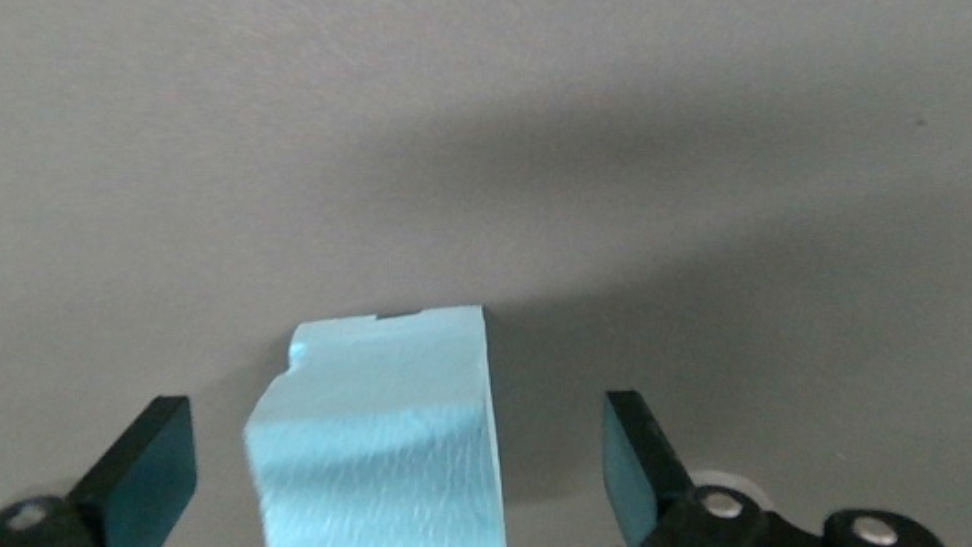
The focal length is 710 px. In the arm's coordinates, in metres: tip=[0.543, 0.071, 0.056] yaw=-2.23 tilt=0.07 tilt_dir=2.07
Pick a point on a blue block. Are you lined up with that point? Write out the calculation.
Blue block: at (386, 457)
Where the gripper would land: (401, 439)
Offset right in the picture ≈ -0.002 m
Offset up in the picture ≈ 0.000 m
Picture right, in the arm's axes = (cos(yaw), sin(yaw)) = (cos(-2.23), sin(-2.23)) = (-0.612, -0.790)
Picture up, in the arm's axes = (-sin(yaw), cos(yaw)) = (0.790, -0.612)
Move = offset right × picture right + offset up × picture up = -0.002 × (-0.612, -0.790) + 0.000 × (0.790, -0.612) = (0.001, 0.002) m
Target = tip + move = (0.543, 0.071) + (0.001, 0.002) = (0.544, 0.073) m
Length of the move = √(0.001² + 0.002²) = 0.002 m
Lined up (within 0.02 m)? 0.002 < 0.02, so yes
